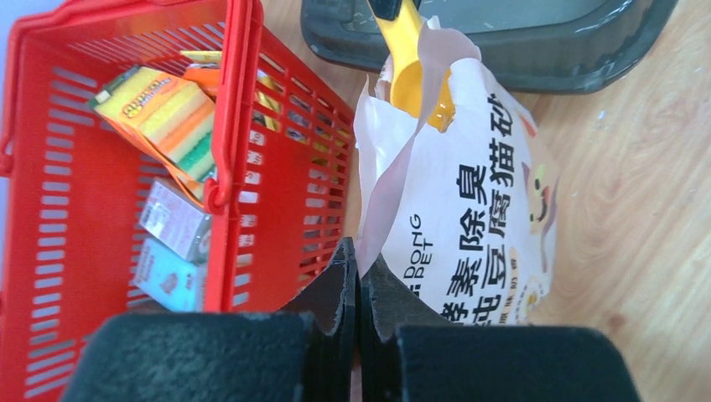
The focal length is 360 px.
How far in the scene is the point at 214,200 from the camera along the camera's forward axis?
234mm

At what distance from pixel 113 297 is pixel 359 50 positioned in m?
0.43

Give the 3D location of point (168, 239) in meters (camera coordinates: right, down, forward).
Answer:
(-0.242, 0.045, 0.451)

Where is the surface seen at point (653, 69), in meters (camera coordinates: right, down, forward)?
(0.269, -0.124, 0.331)

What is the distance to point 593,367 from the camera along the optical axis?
32 mm

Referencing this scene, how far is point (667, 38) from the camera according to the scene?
12.86 inches

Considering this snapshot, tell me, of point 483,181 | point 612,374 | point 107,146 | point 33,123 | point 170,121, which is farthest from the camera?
point 107,146

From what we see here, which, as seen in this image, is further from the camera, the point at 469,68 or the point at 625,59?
the point at 625,59

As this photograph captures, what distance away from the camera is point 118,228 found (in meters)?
0.46

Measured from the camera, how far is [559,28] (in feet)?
0.88

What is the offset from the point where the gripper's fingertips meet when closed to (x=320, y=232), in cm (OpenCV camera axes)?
(-4.4, 1.4, 25.4)

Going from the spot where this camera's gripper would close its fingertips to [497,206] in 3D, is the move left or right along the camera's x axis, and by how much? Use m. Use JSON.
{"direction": "right", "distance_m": 0.074}

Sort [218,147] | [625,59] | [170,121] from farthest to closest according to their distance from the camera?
[170,121] → [625,59] → [218,147]

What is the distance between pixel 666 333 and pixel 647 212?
11.0cm

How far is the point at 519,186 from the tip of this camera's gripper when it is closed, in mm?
115

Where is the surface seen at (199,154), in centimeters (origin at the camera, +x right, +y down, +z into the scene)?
(-16.2, -5.0, 36.2)

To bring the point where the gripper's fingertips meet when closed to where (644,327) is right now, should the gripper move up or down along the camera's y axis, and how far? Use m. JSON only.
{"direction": "down", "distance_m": 0.097}

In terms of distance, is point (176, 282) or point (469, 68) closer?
point (469, 68)

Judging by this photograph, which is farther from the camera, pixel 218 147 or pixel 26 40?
pixel 26 40

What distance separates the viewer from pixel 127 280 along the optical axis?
18.87 inches

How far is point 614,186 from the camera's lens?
34.2cm

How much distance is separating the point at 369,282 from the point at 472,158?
0.352ft

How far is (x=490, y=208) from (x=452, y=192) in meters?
0.03

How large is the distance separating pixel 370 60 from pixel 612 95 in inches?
9.42

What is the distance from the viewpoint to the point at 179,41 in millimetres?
328

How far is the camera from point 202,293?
42.9cm

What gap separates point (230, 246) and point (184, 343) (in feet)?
0.76
